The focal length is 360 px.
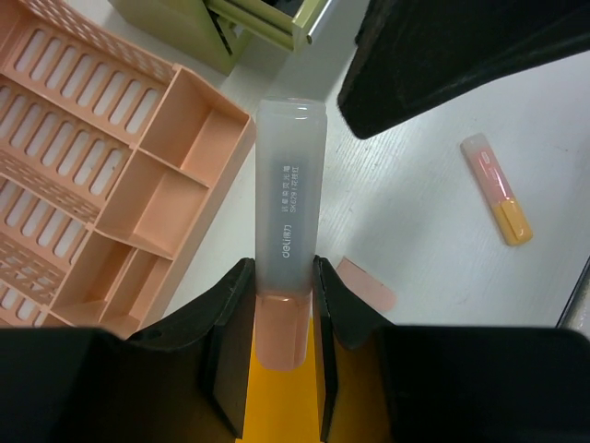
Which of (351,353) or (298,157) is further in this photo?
(298,157)

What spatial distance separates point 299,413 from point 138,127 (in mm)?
349

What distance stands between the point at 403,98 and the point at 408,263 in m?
0.319

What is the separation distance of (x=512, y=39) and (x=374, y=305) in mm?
317

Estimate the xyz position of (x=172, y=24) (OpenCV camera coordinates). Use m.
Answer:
(-0.123, -0.199, 0.352)

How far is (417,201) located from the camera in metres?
0.373

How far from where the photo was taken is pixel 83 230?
394 mm

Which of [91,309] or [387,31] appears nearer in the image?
[387,31]

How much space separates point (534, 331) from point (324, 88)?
39.3cm

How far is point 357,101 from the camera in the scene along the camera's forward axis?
0.076 m

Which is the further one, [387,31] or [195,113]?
[195,113]

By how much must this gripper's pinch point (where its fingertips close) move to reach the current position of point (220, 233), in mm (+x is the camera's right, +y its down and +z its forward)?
(-76, -9, 235)

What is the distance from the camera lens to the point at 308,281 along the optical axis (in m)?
0.142

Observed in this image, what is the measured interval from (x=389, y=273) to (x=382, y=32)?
1.067 feet

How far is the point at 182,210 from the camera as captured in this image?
36.4 centimetres

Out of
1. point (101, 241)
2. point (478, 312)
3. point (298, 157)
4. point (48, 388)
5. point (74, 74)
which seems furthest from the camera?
point (74, 74)

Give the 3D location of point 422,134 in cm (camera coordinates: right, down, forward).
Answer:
(13.2, -9.7, 37.9)

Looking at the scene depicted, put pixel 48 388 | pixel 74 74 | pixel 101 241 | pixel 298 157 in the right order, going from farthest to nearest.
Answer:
1. pixel 74 74
2. pixel 101 241
3. pixel 298 157
4. pixel 48 388

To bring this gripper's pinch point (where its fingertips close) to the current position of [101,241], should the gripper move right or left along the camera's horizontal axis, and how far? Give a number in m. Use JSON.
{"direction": "left", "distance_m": 0.171}

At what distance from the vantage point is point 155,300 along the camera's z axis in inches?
13.62

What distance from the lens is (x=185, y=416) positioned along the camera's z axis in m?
0.063

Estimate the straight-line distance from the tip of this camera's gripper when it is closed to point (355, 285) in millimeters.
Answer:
216

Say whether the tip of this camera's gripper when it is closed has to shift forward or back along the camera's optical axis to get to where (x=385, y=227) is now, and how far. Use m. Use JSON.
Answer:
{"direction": "forward", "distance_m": 0.223}

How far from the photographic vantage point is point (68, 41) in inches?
16.17

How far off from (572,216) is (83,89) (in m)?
0.543

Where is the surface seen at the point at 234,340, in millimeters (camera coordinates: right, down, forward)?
(-16, 30, 94)

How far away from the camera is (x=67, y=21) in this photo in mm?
359
